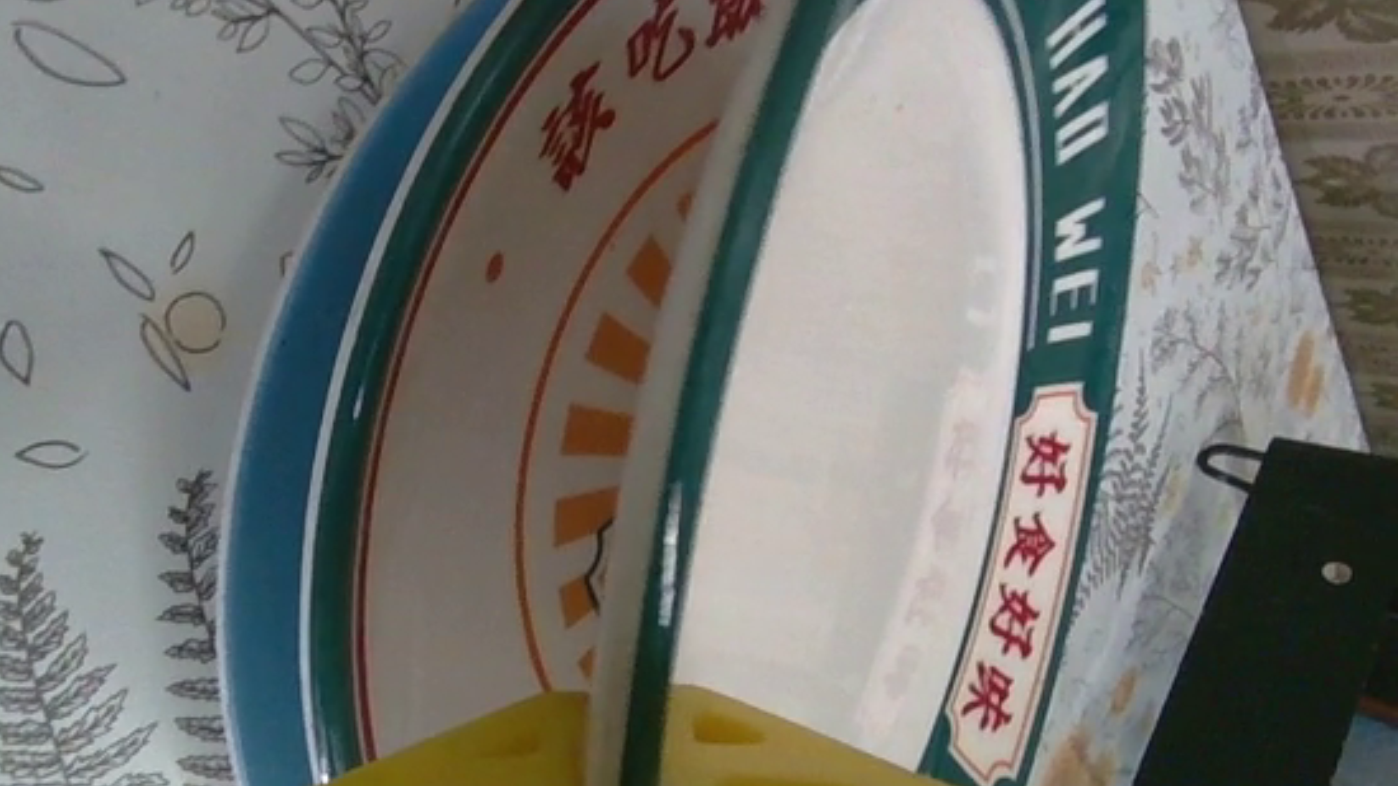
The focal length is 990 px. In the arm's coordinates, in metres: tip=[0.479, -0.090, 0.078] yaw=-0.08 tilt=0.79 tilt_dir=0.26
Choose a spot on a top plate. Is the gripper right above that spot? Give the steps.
Top plate: at (918, 270)
Where the gripper would land: (417, 622)
Gap right in the picture ≈ 0.099 m
Gap up in the picture ≈ 0.034 m
Picture right, in the arm's axes = (cos(yaw), sin(yaw)) = (cos(-0.08), sin(-0.08)) = (0.997, -0.080)
Picture up, in the arm's axes = (-sin(yaw), cos(yaw)) = (0.080, 0.997)
Move = gap right * picture right + gap up * picture up = 0.099 * (0.997, -0.080) + 0.034 * (0.080, 0.997) = (0.101, 0.026) m
New position = tip + move = (0.479, -0.090) + (0.101, 0.026) = (0.580, -0.064) m
Distance to move = sqrt(0.101^2 + 0.026^2) = 0.104 m
Lined up (within 0.02 m)? 0.104 >= 0.02, so no
